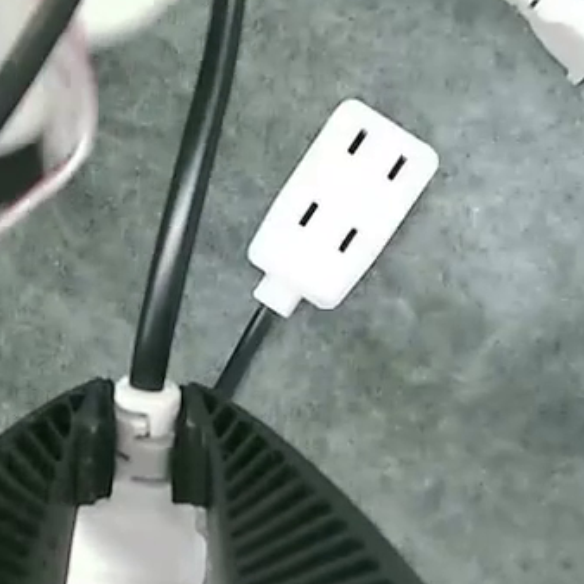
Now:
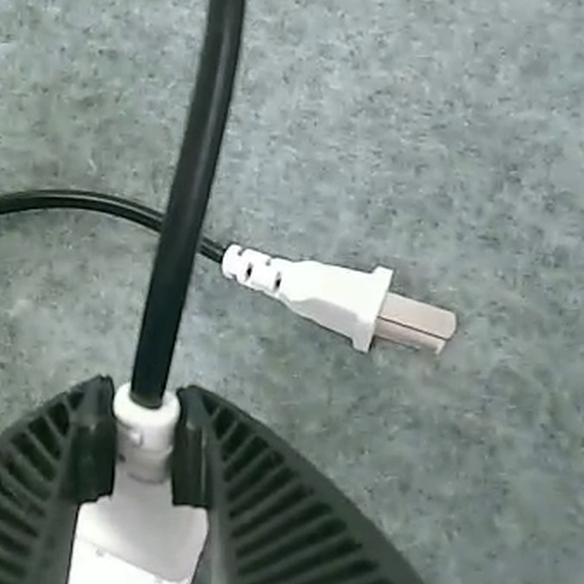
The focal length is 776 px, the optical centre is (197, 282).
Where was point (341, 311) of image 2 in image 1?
[580, 40]
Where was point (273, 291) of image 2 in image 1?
[527, 8]
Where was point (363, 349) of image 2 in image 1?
[575, 82]
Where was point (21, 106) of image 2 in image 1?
out of view
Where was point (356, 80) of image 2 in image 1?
out of view
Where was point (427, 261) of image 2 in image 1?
out of view
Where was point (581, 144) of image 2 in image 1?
out of view
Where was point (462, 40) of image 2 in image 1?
out of view
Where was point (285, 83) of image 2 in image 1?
out of view
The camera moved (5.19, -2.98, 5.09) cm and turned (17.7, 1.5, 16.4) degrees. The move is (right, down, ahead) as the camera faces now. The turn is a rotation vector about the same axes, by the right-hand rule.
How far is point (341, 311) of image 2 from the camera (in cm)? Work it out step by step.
Match in image 1: (580, 40)
Lens distortion: small
With the camera's turn undone = (580, 40) rotated by (-17.7, -1.5, -16.4) degrees = (487, 198)
Disparity in x = 487 − 341 = 146 px
Pixels from centre = 487 − 197 = 290 px
Depth = (focal length × move right − pixels from centre × move ahead) / disparity = (776 × 5.19 − 290 × 5.09) / 146 = (4027.44 − 1476.1) / 146 = 2551.34 / 146 = 17.5 cm
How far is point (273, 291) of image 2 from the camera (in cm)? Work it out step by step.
Match in image 1: (527, 8)
Lens distortion: small
With the camera's turn undone = (527, 8) rotated by (-17.7, -1.5, -16.4) degrees = (430, 185)
Disparity in x = 430 − 273 = 157 px
Pixels from centre = 430 − 197 = 233 px
Depth = (focal length × move right − pixels from centre × move ahead) / disparity = (776 × 5.19 − 233 × 5.09) / 157 = (4027.44 − 1185.97) / 157 = 2841.47 / 157 = 18.1 cm
